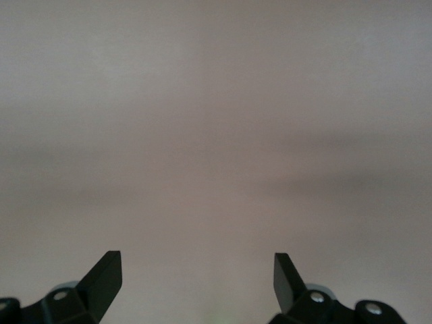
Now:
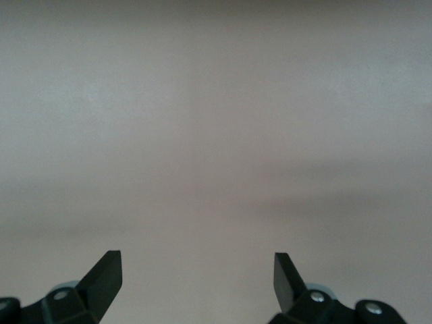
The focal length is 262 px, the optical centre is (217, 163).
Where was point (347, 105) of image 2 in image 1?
[376, 61]
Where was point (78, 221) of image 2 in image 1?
[88, 182]
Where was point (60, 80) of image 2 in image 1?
[62, 31]
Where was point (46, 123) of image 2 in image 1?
[50, 79]
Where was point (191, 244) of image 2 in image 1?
[201, 207]
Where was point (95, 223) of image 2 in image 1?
[105, 183]
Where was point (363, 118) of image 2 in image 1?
[393, 76]
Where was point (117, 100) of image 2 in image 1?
[124, 54]
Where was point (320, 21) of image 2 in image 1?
out of view
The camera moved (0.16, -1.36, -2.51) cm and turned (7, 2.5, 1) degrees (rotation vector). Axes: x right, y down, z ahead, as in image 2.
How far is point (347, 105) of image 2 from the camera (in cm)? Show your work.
Match in image 1: (376, 61)
Lens distortion: small
Without the rotation = (376, 61) rotated by (-7, -2.5, -1) degrees = (354, 96)
Shift in y = 96 - 105 = -9 px, too small to triangulate
Depth by eye: about 51.6 cm
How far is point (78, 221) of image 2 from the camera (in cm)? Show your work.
Match in image 1: (88, 182)
Lens distortion: small
Without the rotation = (88, 182) rotated by (-7, -2.5, -1) degrees = (72, 218)
Shift in x = 72 - 78 = -6 px, too small to triangulate
Depth by eye: about 54.9 cm
